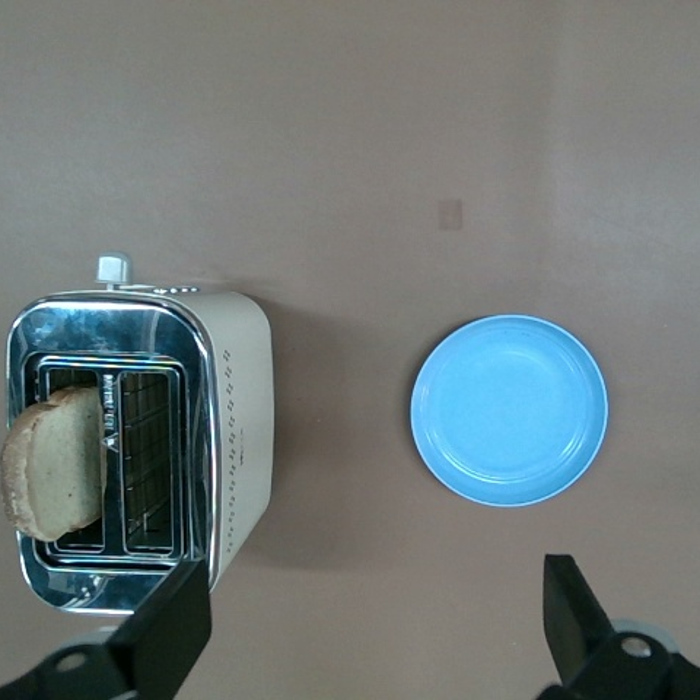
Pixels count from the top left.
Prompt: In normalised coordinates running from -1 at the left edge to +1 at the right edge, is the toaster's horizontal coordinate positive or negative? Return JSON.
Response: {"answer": "negative"}

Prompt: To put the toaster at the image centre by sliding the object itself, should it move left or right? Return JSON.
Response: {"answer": "right"}

